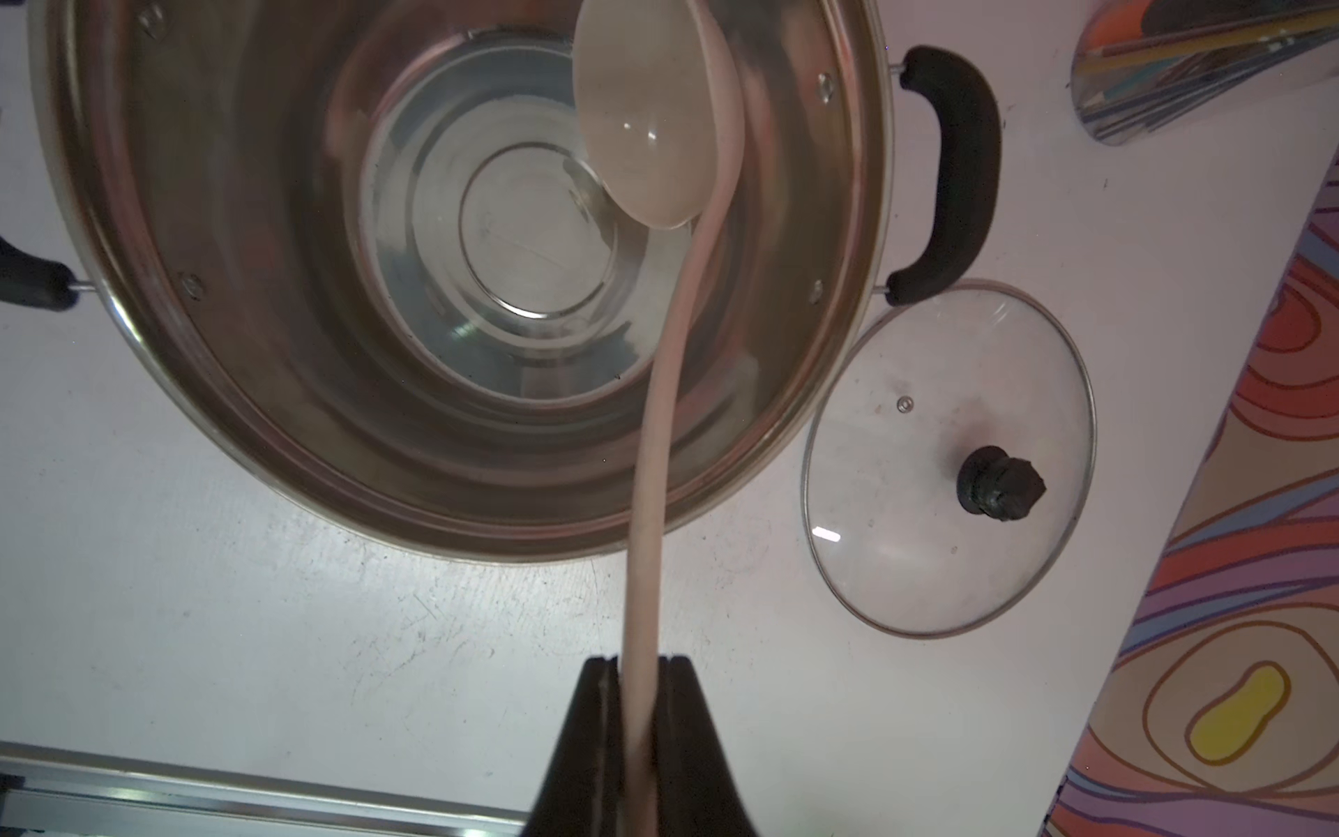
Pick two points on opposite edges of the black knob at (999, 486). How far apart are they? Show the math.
Real size: about 3.8 cm
Edges: (986, 514), (1013, 457)
Size in pixels = sqrt((1013 - 986)^2 + (514 - 457)^2) = 63 px
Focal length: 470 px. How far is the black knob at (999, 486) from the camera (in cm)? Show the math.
Depth = focal length * real size / size in pixels = 470 * 3.8 / 63 = 28.3 cm
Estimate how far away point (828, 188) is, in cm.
19.0
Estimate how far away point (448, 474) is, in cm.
18.9
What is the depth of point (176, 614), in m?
0.257
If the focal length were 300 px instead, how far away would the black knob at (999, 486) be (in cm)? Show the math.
Depth = focal length * real size / size in pixels = 300 * 3.8 / 63 = 18.1 cm
